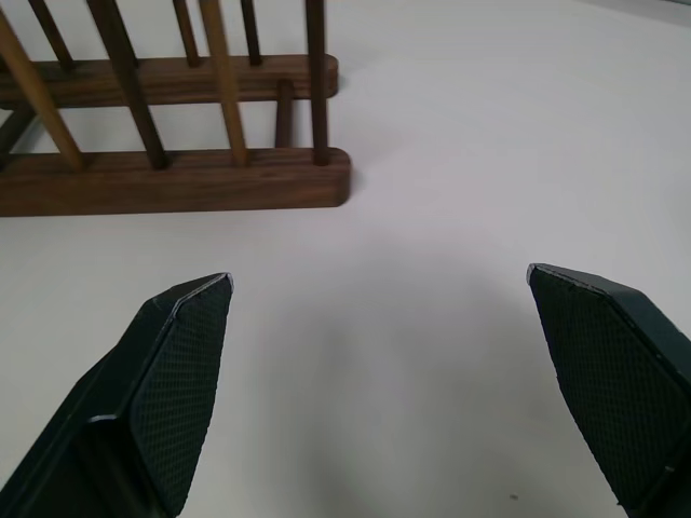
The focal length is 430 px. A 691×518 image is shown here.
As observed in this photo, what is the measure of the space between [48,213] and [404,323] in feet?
0.586

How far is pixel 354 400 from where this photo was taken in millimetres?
143

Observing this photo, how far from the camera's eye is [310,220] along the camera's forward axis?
0.653ft

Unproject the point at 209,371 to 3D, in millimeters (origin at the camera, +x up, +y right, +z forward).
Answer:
(-23, -26, 86)

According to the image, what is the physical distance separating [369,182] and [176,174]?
0.094m

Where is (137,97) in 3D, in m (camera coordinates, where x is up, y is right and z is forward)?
(0.068, -0.085, 0.177)

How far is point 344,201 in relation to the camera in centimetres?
20.6

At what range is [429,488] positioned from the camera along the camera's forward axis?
125 mm

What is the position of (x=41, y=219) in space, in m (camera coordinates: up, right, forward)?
(0.019, -0.145, 0.205)

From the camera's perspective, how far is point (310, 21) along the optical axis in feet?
0.534

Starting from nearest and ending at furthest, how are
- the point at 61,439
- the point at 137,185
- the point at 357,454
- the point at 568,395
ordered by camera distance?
the point at 61,439 < the point at 568,395 < the point at 357,454 < the point at 137,185

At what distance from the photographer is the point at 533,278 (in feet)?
0.328

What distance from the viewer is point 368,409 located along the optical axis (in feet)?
0.464

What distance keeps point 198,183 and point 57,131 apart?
64 mm

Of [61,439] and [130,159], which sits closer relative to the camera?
[61,439]

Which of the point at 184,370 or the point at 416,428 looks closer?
the point at 184,370

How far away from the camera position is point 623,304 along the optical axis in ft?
0.235

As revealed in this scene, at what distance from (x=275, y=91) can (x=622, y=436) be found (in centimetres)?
25.9

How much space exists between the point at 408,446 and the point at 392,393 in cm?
1.8

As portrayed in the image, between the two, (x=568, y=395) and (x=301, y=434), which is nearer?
(x=568, y=395)

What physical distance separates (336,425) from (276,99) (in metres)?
0.199

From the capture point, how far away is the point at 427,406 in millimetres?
140

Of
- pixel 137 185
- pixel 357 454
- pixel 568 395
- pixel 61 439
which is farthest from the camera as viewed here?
pixel 137 185
